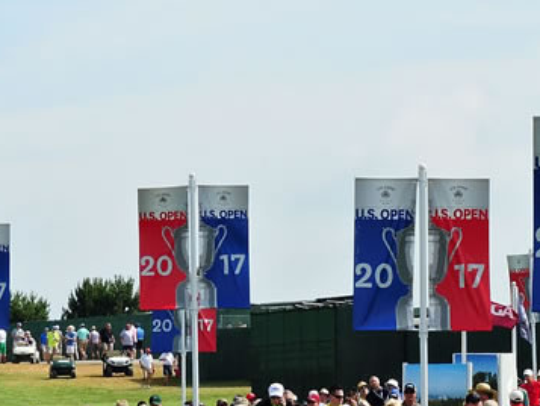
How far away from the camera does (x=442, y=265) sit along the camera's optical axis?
25588mm

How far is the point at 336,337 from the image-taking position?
58563 mm

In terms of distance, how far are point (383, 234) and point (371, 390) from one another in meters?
10.3

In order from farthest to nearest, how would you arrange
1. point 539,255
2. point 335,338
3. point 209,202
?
point 335,338 > point 209,202 > point 539,255

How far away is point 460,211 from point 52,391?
55.7 m

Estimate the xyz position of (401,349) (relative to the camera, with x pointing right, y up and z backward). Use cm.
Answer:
(350, -389, -5930)

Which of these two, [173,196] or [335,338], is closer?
[173,196]

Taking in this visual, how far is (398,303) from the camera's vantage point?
25310 mm

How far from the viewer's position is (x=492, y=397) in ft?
85.6

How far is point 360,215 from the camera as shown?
84.9 ft

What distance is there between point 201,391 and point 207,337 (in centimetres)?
3922

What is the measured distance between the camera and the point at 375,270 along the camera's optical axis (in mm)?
25584

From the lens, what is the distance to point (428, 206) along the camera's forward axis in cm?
2558

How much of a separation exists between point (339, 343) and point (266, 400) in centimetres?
2807

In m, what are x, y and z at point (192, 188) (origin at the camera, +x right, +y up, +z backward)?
(-1.03, 0.19, -30.14)

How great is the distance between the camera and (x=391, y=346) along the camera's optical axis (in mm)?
59198

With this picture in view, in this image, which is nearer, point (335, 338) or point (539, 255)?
point (539, 255)

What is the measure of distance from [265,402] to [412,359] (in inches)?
1143

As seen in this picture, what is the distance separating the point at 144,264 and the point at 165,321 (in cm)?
1206

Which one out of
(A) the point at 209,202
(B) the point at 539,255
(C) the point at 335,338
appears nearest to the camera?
(B) the point at 539,255

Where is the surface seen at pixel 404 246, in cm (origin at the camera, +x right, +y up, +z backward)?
(155, -50, -2561)

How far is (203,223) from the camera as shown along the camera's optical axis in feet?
101
